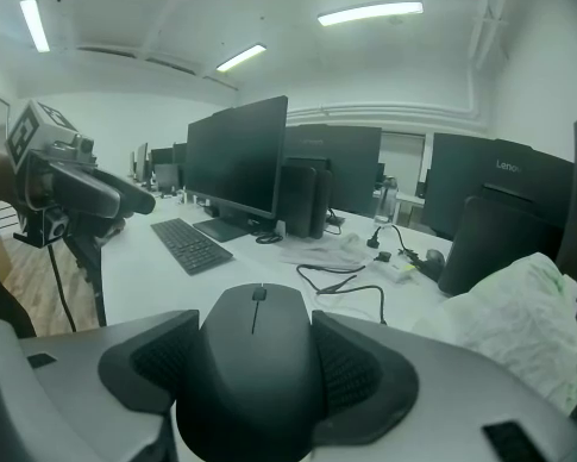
closer: the surface at (330, 183) or the mouse seen at (256, 376) - The mouse seen at (256, 376).
the surface at (223, 105) vs the surface at (345, 82) depth delta - 140 cm.
the surface at (190, 72) range from camera - 311 cm.
distance camera to the surface at (180, 100) - 314 cm.
the surface at (330, 183) ↔ the mouse seen at (256, 376) distance - 58 cm.
